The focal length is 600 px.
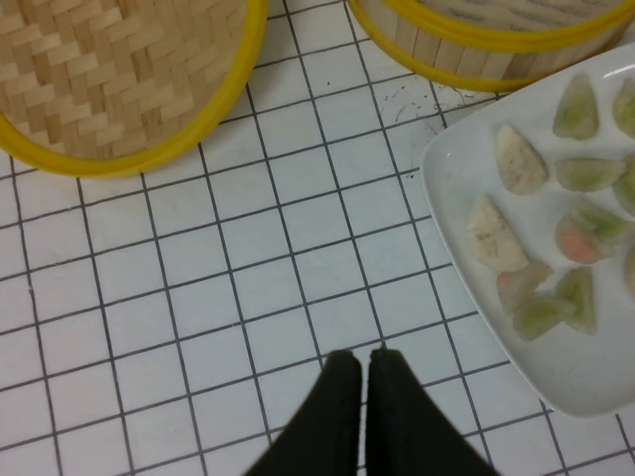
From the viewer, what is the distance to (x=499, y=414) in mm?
411

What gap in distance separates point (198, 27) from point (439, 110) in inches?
7.64

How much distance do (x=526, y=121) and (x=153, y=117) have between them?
0.284m

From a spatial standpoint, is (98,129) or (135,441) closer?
(135,441)

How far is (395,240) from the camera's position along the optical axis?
1.465ft

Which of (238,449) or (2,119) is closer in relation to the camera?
(238,449)

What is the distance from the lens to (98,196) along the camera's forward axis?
46.8 centimetres

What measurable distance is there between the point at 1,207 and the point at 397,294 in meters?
0.306

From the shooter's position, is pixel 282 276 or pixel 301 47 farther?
pixel 301 47

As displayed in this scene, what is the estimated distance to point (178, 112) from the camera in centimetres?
44.9

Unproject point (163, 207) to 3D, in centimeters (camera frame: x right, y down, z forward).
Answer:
(-11.7, -2.3, 46.3)

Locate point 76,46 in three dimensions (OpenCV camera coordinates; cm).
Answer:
(-18.9, -15.1, 48.7)

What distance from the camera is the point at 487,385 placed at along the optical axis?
41.6cm

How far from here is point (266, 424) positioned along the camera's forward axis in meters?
0.418

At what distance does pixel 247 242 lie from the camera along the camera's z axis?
1.482 ft

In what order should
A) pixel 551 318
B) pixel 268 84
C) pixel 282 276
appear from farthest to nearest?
pixel 268 84
pixel 282 276
pixel 551 318

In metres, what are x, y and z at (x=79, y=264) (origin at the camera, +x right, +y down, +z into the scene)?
(-0.175, 0.019, 0.454)

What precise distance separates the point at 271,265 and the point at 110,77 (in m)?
0.195

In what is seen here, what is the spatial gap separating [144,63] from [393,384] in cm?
43.2

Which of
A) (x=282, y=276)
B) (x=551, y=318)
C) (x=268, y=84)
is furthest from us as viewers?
(x=268, y=84)

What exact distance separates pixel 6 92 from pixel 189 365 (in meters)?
0.260

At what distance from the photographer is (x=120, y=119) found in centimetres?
46.7

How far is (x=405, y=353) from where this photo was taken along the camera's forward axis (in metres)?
0.425
